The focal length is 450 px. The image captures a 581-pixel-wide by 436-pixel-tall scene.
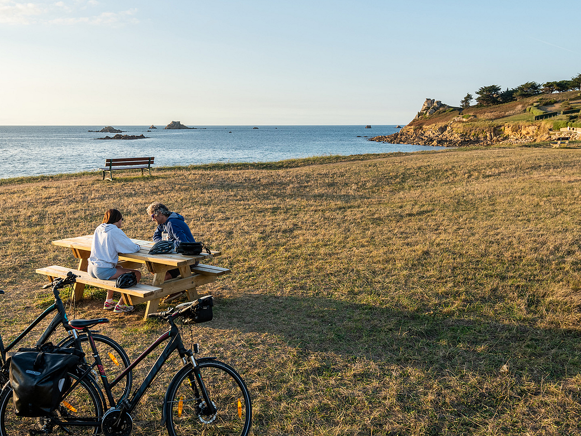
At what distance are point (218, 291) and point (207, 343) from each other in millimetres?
1821

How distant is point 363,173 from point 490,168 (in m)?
5.67

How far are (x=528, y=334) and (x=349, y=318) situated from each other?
6.82 feet

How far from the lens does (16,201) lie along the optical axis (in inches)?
581

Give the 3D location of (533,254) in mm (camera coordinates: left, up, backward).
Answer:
(-4278, -640, -8026)

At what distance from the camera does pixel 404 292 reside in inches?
261

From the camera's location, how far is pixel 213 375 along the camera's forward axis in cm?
401

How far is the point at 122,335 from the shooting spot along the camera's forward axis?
545cm

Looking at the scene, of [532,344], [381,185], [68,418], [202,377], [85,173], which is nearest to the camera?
[68,418]

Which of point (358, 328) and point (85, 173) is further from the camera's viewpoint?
point (85, 173)

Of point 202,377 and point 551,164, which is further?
point 551,164

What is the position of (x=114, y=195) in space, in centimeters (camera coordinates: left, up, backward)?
(637, 81, -1607)

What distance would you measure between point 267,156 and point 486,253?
163ft

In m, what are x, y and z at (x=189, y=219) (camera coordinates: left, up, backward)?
(2.76, -0.05, -12.18)

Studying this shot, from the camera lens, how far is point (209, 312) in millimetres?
3160

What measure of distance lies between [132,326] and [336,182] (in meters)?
13.7

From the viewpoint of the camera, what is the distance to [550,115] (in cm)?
6878

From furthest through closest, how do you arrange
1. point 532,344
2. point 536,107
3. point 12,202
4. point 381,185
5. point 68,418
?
1. point 536,107
2. point 381,185
3. point 12,202
4. point 532,344
5. point 68,418

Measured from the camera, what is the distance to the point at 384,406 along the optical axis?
13.2 ft

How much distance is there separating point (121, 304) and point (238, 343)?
1991 millimetres

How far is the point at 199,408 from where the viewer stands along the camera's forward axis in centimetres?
338

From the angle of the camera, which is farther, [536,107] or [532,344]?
[536,107]

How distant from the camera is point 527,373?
4523 mm
